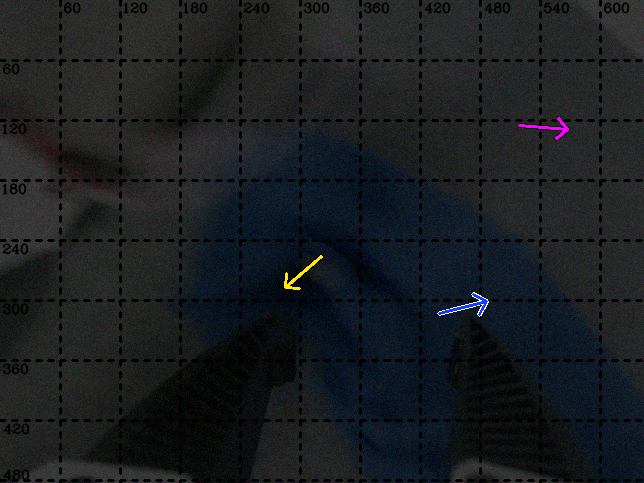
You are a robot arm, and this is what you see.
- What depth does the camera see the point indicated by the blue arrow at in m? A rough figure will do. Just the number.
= 0.25
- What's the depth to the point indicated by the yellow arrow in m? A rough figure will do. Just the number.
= 0.25
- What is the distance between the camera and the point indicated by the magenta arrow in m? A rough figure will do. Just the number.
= 0.27
